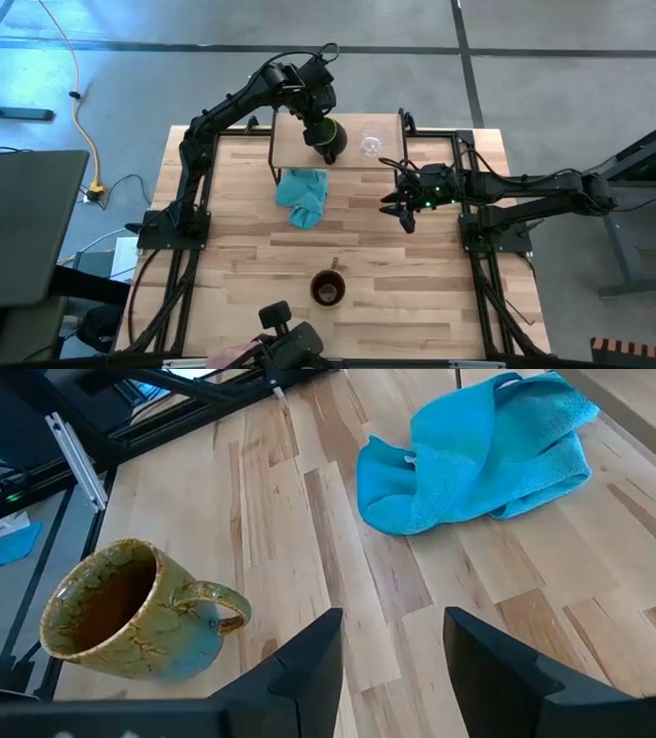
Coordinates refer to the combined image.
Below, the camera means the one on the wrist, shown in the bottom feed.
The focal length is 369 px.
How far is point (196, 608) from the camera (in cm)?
29.7
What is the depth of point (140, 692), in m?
0.354
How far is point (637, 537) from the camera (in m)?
0.292
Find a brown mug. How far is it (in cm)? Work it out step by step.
Location: (119, 610)
Endpoints: (63, 578), (212, 661)
Size in the image = √((212 − 63)² + (661 − 578)²) = 171 px
True size ≈ 13.6 cm
Distance = focal length × true size ÷ size in the image = 369 × 13.6 ÷ 171 = 29.3 cm
